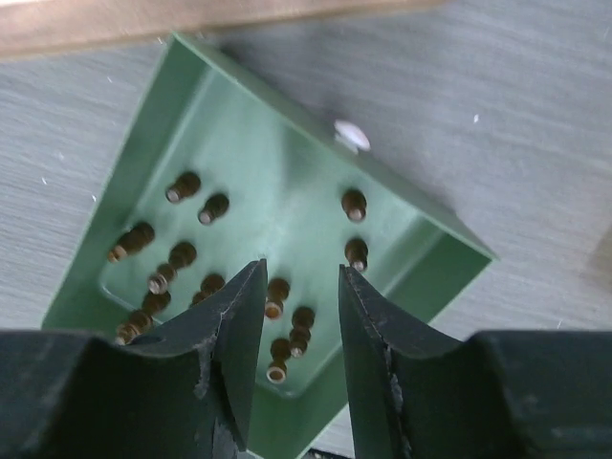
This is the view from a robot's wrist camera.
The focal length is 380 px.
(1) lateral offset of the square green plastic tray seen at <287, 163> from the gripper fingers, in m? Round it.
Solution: 0.01 m to the left
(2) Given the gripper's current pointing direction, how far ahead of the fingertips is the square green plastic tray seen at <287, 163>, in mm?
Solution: Around 99 mm
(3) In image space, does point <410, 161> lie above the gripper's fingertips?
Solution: Yes
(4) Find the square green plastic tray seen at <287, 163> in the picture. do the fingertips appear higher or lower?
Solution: Lower
